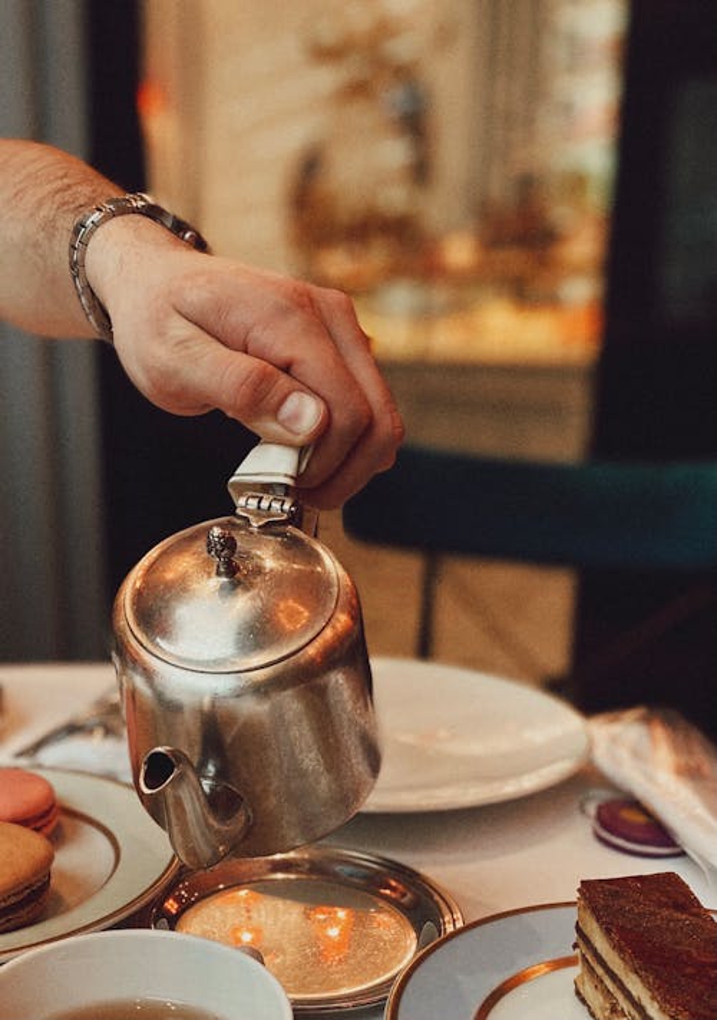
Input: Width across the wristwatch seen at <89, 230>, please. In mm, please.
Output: Somewhere near 61 mm.
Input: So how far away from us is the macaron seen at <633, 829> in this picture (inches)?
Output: That's 30.4 in.
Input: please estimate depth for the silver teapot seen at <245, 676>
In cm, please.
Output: Somewhere near 59.0 cm.
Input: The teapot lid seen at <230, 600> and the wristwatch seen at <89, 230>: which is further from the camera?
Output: The wristwatch, I'd say.
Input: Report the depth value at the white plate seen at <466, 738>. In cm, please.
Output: The white plate seen at <466, 738> sits about 87.7 cm away.
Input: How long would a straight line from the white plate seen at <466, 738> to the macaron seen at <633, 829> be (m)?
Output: Approximately 0.128 m.
